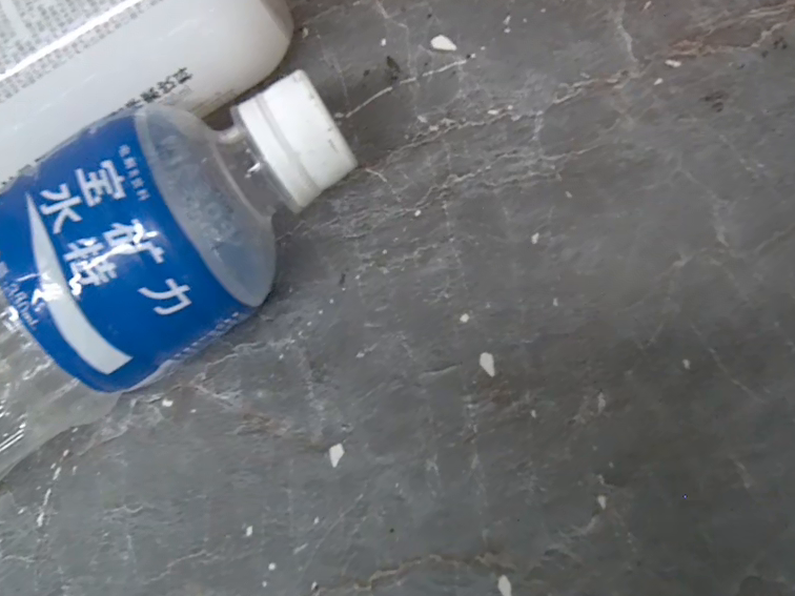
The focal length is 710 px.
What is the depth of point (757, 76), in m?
0.210
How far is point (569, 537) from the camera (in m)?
0.185
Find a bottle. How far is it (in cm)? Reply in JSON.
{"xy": [119, 255], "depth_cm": 17.3}
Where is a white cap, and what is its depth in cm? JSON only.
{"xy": [287, 120], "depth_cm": 18.8}
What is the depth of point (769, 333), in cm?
18.8
